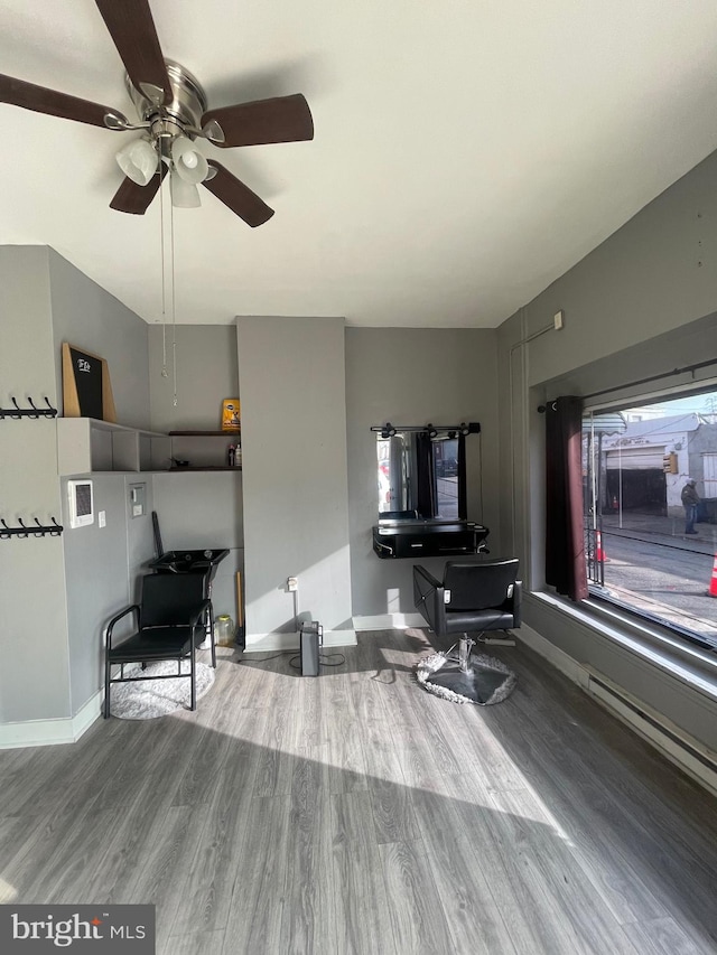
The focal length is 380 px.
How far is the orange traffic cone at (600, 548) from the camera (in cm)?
281.7
